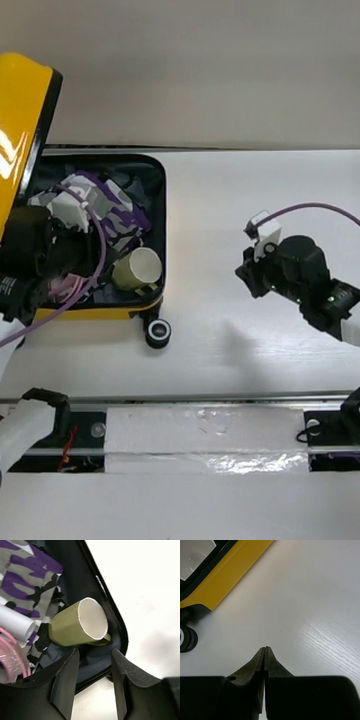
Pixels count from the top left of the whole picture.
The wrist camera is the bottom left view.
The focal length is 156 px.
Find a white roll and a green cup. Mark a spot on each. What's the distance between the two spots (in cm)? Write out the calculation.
White roll: pixel (3, 615), depth ≈ 27.6 cm
Green cup: pixel (79, 622), depth ≈ 26.3 cm
Offset across the image ≈ 13.8 cm
Depth offset = 27.6 − 26.3 = 1.3 cm
Total distance = √(offset across the image² + depth offset²) = √(13.8² + 1.3²) = 13.9 cm
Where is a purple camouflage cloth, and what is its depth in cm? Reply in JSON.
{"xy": [15, 580], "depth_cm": 30.4}
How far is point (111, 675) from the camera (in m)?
0.384
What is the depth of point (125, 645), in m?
0.293
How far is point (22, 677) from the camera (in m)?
0.252
